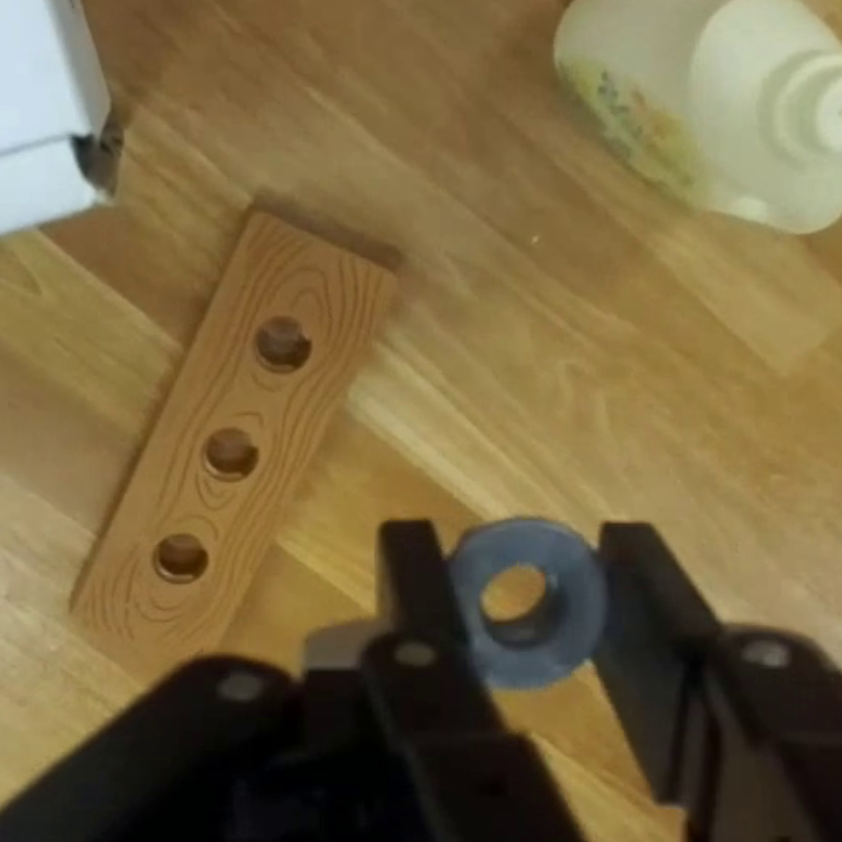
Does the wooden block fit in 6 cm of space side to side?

yes

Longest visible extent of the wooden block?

12.4 cm

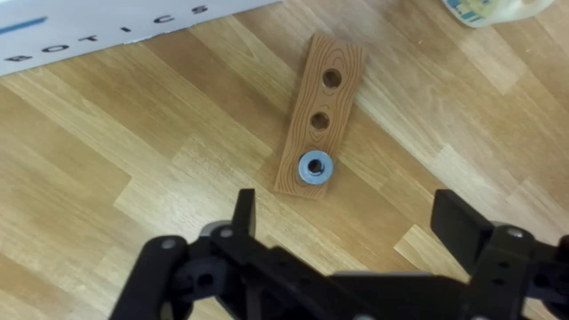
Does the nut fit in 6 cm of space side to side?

yes

